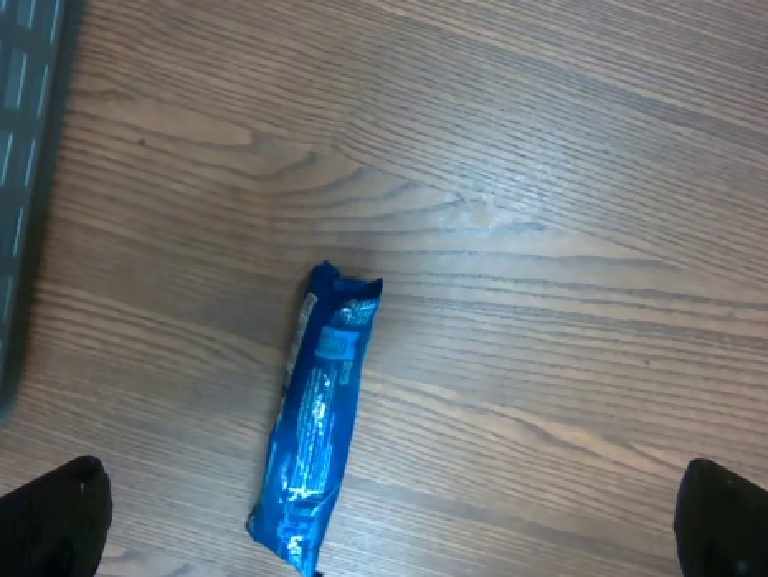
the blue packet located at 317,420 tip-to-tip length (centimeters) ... 17.2
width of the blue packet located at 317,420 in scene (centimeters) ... 4.6
